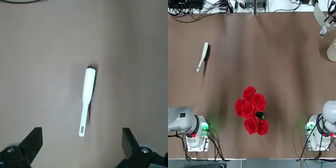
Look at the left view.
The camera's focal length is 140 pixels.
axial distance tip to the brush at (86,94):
40.0 centimetres
